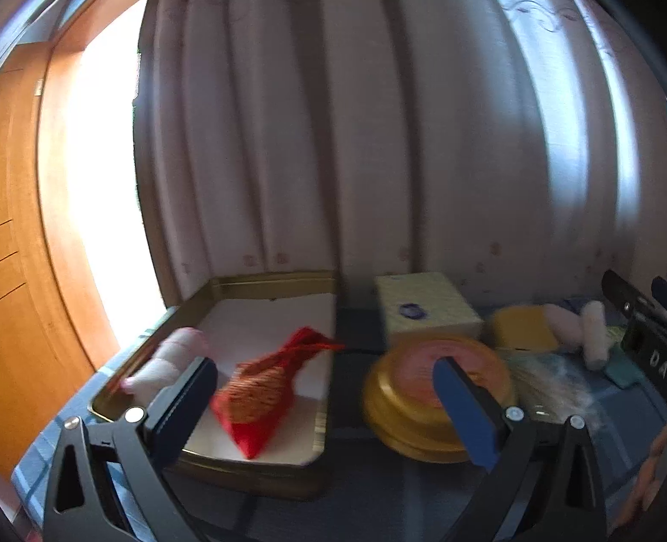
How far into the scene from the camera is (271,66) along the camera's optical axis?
0.229m

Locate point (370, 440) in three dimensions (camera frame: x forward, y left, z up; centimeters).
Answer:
(16.5, -2.9, -12.7)

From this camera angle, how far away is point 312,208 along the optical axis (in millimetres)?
319

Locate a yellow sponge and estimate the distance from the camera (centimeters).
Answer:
[524, 330], 20.6 centimeters

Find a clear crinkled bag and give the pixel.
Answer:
(554, 381)

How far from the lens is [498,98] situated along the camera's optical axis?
223mm

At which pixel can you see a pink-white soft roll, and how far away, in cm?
(161, 368), 17.4 cm

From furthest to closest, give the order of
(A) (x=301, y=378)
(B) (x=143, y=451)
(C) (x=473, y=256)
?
1. (C) (x=473, y=256)
2. (A) (x=301, y=378)
3. (B) (x=143, y=451)

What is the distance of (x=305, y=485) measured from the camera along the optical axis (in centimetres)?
12.7

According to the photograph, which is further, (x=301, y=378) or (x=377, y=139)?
(x=377, y=139)

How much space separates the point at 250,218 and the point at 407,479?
33.9cm

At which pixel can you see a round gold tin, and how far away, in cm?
[400,420], 13.7 cm

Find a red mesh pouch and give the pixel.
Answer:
(263, 394)

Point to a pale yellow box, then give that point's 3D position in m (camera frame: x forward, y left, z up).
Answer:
[430,309], at (0.242, -0.095, -0.036)

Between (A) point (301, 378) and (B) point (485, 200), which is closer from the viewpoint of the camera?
(A) point (301, 378)

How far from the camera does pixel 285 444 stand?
0.151 meters

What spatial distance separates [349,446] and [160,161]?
15.27 inches

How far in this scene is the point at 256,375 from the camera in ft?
0.587

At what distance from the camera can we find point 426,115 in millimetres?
261

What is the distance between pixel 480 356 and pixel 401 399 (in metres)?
0.076

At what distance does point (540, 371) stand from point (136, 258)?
74.4 centimetres

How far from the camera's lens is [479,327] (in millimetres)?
218

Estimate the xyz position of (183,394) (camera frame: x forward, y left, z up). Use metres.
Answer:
(0.071, 0.051, -0.042)
